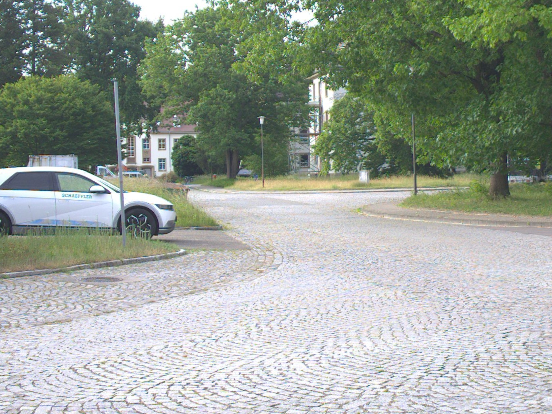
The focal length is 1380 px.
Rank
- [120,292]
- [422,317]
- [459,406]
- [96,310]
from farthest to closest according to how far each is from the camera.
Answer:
[120,292] → [96,310] → [422,317] → [459,406]

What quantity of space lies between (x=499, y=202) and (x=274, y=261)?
21986 millimetres

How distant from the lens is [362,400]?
8.94 meters

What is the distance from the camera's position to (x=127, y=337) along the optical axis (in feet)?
42.3

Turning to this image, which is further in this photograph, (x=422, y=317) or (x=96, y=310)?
(x=96, y=310)

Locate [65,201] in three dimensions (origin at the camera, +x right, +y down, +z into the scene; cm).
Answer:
(-434, -12, 2865)

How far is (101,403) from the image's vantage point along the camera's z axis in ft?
29.4

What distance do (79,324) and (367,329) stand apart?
151 inches

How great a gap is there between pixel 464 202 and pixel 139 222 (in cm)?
2128

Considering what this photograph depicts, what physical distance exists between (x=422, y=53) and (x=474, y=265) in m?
24.7

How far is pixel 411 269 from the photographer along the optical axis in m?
20.9

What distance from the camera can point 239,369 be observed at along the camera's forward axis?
10.4m

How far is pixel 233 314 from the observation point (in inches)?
578

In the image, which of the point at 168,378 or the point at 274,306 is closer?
the point at 168,378

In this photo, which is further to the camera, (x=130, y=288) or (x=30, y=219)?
(x=30, y=219)

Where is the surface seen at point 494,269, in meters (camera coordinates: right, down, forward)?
(3.22, 0.92, 20.35)

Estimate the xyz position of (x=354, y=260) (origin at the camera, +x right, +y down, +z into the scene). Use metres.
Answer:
(1.34, 0.91, 23.72)

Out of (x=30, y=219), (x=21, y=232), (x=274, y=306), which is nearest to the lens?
(x=274, y=306)

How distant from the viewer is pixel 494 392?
30.7ft

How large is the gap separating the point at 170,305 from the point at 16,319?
86.9 inches

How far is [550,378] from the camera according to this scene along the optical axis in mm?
9782

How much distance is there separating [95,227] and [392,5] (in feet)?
57.2

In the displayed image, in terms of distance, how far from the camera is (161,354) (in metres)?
11.2
